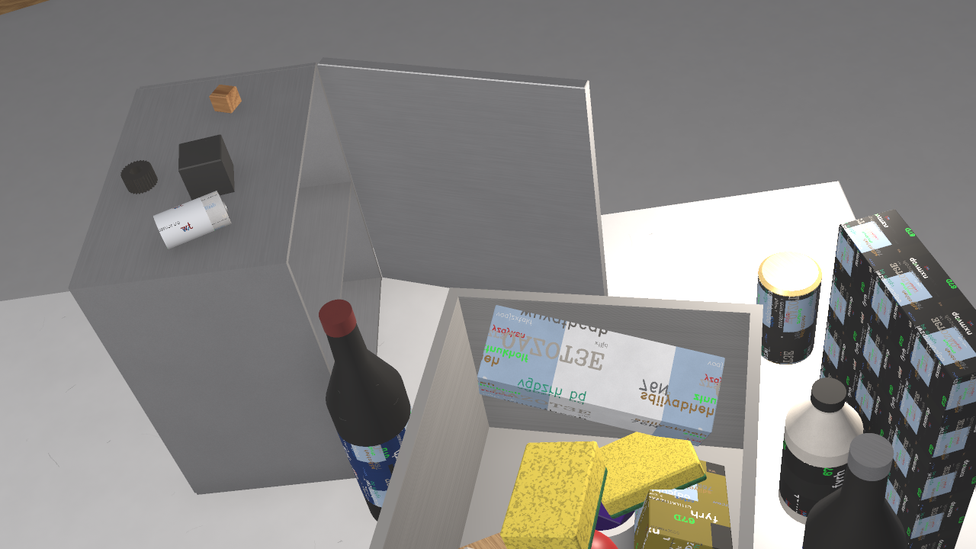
(1) the depth at the gear at (x=139, y=177)? Use centimetres.
Solution: Approximately 102.2 centimetres.
(2) Quick one: depth of the can at (x=788, y=306)? Use centimetres.
Solution: Approximately 112.4 centimetres.
(3) please estimate depth for pixel (x=528, y=474)
Use centimetres.
Solution: Approximately 92.3 centimetres.
(4) Quick one: pixel (x=75, y=527) or the bottle at (x=816, y=447), which is farther out from the camera?
Solution: Pixel (x=75, y=527).
(5) Let me know whether pixel (x=685, y=501) is farther from the camera than 50 centimetres.
Solution: Yes.
(6) Okay, pixel (x=842, y=34) versus pixel (x=531, y=513): which one's closer to the camera?
Solution: Pixel (x=531, y=513).
(7) Compute the depth of pixel (x=372, y=321) in camera coordinates. Use centimetres.
Solution: Approximately 132.9 centimetres.
